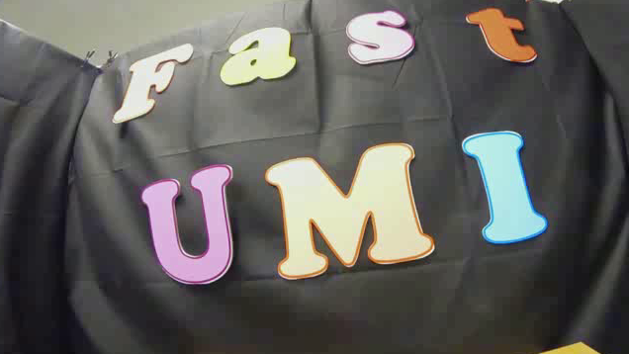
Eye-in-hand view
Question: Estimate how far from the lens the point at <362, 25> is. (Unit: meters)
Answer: 0.88 m

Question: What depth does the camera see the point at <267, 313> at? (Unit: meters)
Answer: 0.70 m

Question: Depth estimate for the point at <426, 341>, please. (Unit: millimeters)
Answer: 601 mm

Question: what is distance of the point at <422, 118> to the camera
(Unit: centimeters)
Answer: 74 cm

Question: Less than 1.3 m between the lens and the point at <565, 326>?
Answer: yes

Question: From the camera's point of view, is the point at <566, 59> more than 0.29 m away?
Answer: yes

